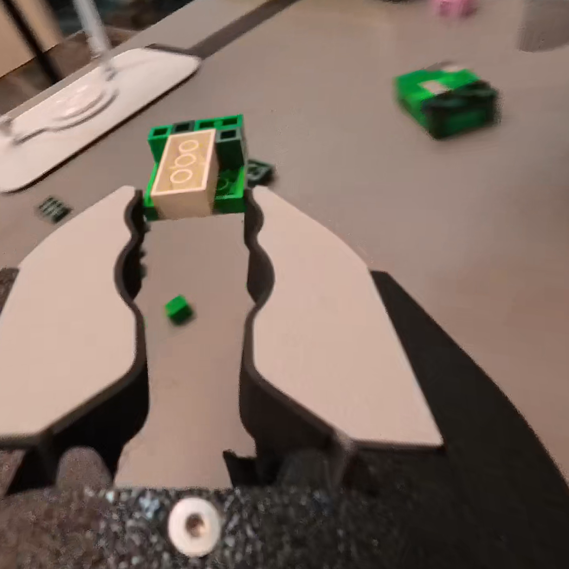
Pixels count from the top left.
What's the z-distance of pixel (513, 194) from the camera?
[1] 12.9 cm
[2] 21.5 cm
[2]
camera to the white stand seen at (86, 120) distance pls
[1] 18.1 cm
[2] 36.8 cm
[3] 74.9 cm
[2]
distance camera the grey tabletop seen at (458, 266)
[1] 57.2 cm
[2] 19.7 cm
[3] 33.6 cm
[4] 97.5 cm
[2]
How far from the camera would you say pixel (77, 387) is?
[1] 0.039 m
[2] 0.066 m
[2]
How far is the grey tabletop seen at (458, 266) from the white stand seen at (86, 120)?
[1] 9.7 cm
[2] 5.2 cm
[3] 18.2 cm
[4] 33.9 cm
[4]
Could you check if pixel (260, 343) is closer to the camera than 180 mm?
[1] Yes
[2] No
[1]
